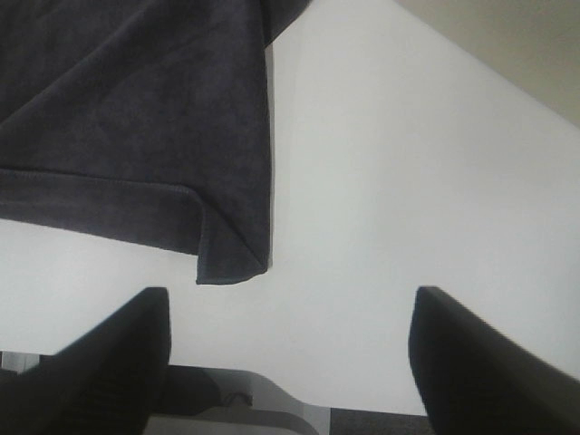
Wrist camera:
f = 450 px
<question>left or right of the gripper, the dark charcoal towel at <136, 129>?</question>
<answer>For the dark charcoal towel at <136, 129>, it's left.</answer>
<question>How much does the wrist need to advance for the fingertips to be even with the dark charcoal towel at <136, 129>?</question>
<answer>Around 11 inches to go.</answer>
